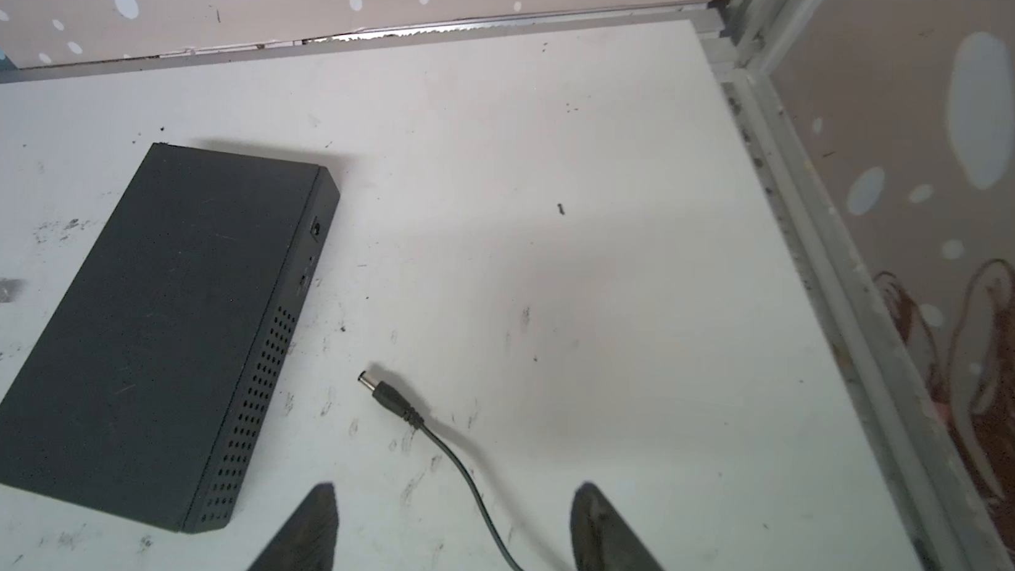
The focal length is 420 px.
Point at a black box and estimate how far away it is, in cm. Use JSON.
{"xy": [122, 428], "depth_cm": 16.9}
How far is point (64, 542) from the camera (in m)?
0.176
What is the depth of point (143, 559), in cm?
17.2
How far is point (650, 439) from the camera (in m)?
0.180
